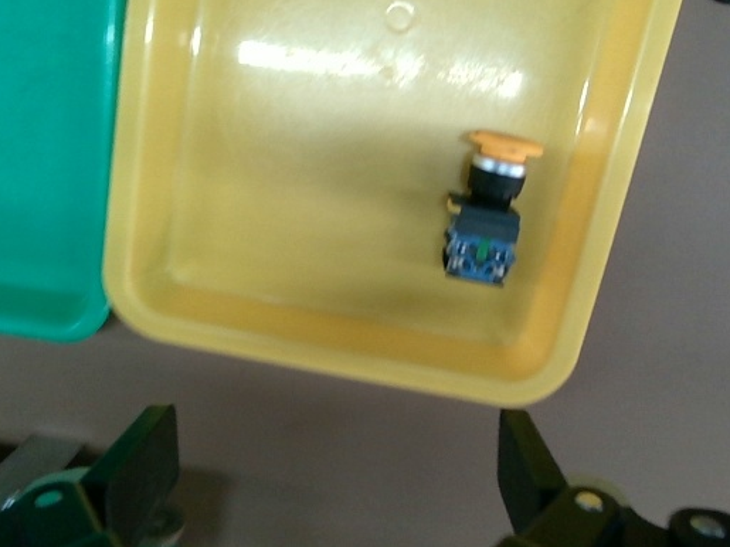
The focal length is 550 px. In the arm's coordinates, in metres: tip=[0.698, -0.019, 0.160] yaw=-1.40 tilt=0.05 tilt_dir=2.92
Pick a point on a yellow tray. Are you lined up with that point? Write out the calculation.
Yellow tray: pixel (326, 30)
Going straight down, the gripper lands at: (363, 279)
Error right in the image ~ -0.017 m
Error up in the image ~ 0.140 m
Image right, in the arm's axes = (cos(yaw), sin(yaw)) = (cos(-1.40), sin(-1.40)) = (0.170, -0.985)
Image up, in the arm's axes = (-sin(yaw), cos(yaw)) = (0.985, 0.170)
Move = error right * image right + error up * image up = -0.017 * (0.170, -0.985) + 0.140 * (0.985, 0.170) = (0.135, 0.041) m
Goal = tip + move = (0.698, -0.019) + (0.135, 0.041) = (0.833, 0.022) m
Length of the move = sqrt(0.135**2 + 0.041**2) = 0.141 m
Lined up (within 0.02 m)? 0.141 >= 0.02, so no
